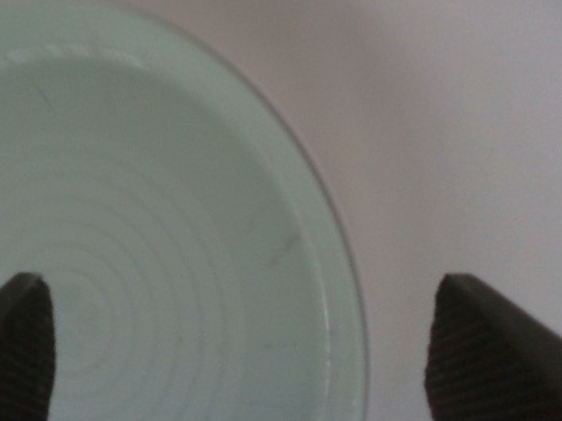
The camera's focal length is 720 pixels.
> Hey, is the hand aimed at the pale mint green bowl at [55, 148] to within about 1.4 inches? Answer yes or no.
No
